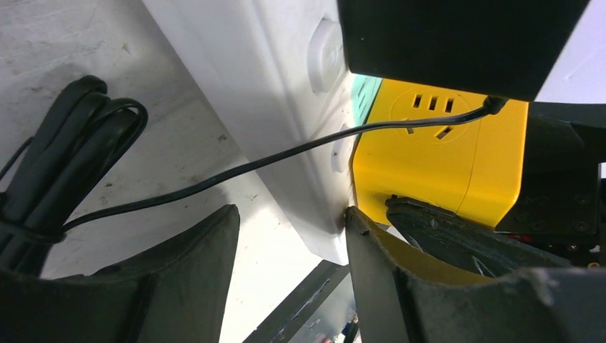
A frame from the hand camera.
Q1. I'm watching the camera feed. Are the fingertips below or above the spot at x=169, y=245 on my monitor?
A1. above

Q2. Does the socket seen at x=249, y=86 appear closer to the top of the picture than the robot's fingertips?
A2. yes

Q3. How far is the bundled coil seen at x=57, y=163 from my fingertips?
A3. 94 millimetres

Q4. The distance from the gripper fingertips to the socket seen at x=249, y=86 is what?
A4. 89 millimetres

